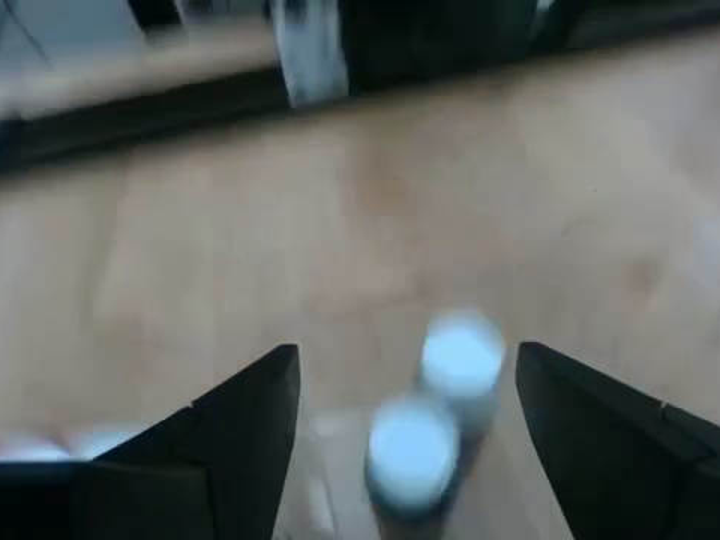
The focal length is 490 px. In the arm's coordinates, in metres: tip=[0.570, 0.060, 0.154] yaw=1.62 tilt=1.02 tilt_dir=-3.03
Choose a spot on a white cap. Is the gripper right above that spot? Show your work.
White cap: pixel (414, 435)
Going straight down, the gripper lands at: (413, 443)
Error right in the picture ≈ 0.001 m
Error up in the picture ≈ 0.003 m
Picture right, in the arm's axes = (cos(yaw), sin(yaw)) = (cos(1.62), sin(1.62)) = (-0.049, 0.999)
Picture up, in the arm's axes = (-sin(yaw), cos(yaw)) = (-0.999, -0.049)
Move = error right × picture right + error up × picture up = 0.001 × (-0.049, 0.999) + 0.003 × (-0.999, -0.049) = (-0.003, 0.001) m
New position = tip + move = (0.570, 0.060) + (-0.003, 0.001) = (0.567, 0.061) m
Distance to move = √((-0.003)² + 0.001²) = 0.003 m
Lined up (within 0.02 m)? 0.003 < 0.02, so yes
